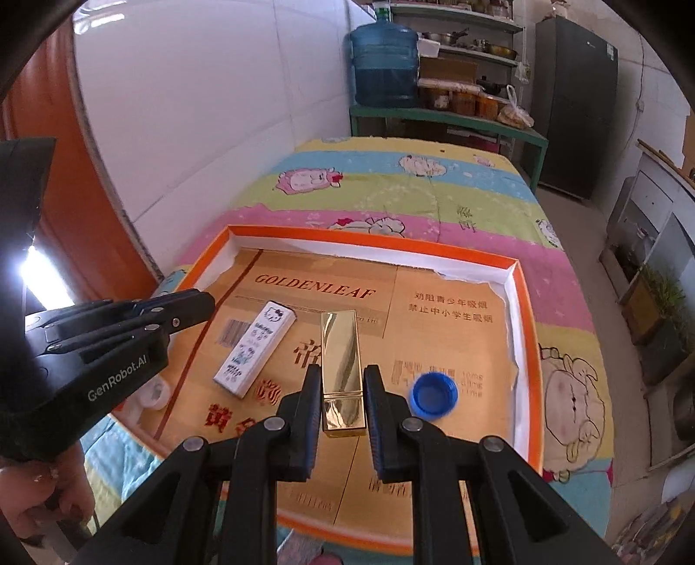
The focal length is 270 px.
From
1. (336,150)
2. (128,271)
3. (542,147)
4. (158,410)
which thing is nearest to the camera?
(158,410)

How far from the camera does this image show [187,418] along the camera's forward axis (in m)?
0.165

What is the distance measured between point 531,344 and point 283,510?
0.659 ft

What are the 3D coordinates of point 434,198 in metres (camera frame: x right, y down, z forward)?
(0.124, -0.147, 0.338)

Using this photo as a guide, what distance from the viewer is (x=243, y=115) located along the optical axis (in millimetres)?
357

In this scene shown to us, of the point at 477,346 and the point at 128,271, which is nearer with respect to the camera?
the point at 477,346

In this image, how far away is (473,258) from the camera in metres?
0.218

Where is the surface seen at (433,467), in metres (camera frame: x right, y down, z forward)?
(0.023, 0.044, 0.058)

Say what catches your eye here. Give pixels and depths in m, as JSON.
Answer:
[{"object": "blue plastic bottle cap", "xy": [434, 396], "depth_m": 0.160}, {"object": "striped cartoon-print cloth", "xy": [391, 191], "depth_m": 0.355}, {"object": "shiny gold rectangular metal case", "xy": [341, 365], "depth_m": 0.115}, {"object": "shallow orange-rimmed cardboard tray", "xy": [527, 330], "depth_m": 0.167}]

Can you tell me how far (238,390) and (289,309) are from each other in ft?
0.272

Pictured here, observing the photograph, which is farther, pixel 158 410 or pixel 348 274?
pixel 348 274

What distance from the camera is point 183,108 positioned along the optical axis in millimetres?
238

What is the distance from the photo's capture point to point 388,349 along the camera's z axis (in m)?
0.191

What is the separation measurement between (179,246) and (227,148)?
0.181m

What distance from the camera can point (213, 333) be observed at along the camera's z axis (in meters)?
0.208

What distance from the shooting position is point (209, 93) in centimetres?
26.8

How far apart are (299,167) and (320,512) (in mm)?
500

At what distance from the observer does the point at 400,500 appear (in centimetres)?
12.7
